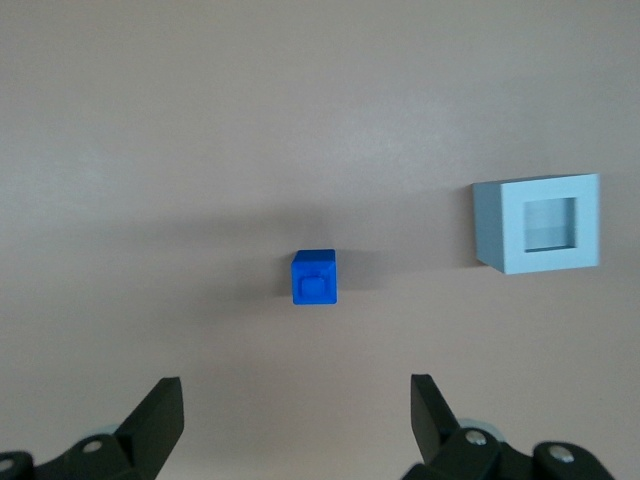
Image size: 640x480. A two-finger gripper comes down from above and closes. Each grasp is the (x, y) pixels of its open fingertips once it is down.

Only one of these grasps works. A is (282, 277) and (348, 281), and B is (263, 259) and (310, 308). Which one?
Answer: A

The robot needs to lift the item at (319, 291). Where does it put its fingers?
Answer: [[284, 279], [346, 277]]

